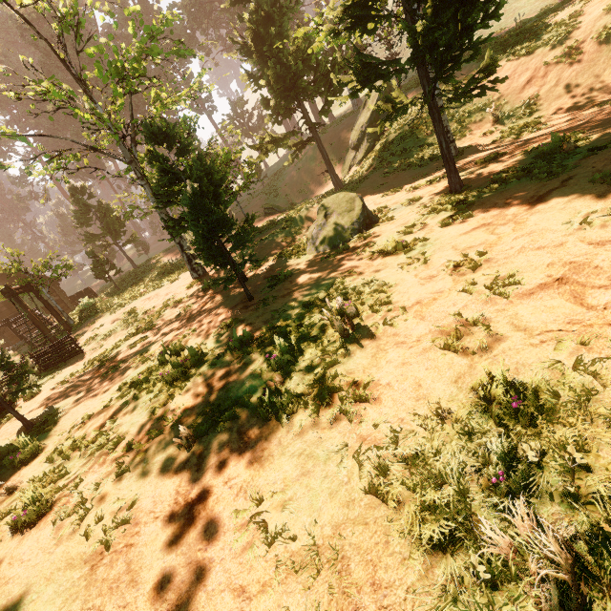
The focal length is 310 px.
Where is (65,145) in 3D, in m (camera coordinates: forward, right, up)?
(43.62, -34.29, 22.83)

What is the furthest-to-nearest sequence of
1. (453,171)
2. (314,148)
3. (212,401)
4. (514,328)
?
1. (314,148)
2. (453,171)
3. (212,401)
4. (514,328)

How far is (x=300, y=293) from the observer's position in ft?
26.8

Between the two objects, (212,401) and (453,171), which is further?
(453,171)

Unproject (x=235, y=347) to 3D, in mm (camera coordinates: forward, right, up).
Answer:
(7023, -1613, -955)

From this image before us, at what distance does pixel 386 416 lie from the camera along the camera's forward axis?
11.5 feet

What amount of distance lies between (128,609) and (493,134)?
18.9m

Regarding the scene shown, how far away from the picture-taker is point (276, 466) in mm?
3607

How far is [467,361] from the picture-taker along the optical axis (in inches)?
144

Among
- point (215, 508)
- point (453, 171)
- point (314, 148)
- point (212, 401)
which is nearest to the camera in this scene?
point (215, 508)

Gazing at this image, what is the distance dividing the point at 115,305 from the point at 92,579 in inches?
719

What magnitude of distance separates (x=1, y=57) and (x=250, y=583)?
68182 millimetres

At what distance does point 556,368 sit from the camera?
119 inches

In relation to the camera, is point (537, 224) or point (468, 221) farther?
point (468, 221)

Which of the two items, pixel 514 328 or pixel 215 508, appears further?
pixel 514 328

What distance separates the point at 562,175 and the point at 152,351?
1173 centimetres

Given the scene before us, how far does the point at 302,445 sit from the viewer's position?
371 centimetres

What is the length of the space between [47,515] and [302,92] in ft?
69.7

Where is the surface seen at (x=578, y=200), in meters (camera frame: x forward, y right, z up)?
(5.72, 5.10, 1.97)

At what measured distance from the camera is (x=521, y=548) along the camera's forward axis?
2.07 metres

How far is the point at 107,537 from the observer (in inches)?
147

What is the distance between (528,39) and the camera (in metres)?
15.6

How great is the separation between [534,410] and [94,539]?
5242 millimetres
